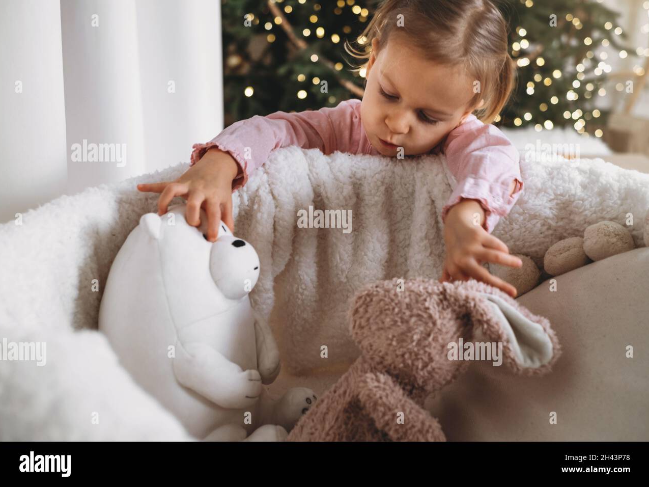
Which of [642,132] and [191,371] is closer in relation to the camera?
[191,371]

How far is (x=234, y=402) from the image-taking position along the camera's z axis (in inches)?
25.1

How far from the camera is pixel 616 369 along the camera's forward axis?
0.63 m

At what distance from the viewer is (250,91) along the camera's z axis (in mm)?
2369

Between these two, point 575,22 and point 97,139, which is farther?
point 575,22

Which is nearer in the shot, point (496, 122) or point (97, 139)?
point (97, 139)

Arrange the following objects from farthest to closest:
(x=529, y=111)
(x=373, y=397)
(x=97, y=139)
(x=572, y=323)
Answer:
(x=529, y=111), (x=97, y=139), (x=572, y=323), (x=373, y=397)

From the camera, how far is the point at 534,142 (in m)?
2.35

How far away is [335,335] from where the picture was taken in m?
0.89

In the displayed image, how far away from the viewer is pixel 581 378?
0.64 metres

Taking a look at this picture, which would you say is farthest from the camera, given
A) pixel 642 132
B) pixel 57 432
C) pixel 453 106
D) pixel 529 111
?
pixel 642 132

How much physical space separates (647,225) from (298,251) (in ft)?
1.59

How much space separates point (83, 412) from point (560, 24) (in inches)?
104

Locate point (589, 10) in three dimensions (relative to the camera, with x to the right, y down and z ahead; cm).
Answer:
(118, -104, 249)

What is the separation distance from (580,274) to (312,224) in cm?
38

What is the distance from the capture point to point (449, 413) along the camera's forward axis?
2.30ft

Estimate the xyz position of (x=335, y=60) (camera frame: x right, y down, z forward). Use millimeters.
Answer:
(46, -747, 2279)

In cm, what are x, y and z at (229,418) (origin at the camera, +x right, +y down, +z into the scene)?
(-11, 21, 66)

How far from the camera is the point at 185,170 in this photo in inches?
31.7

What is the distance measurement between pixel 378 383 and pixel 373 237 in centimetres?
32

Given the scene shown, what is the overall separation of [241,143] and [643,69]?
3091 millimetres

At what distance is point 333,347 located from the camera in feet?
2.95

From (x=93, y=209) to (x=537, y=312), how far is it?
60 centimetres
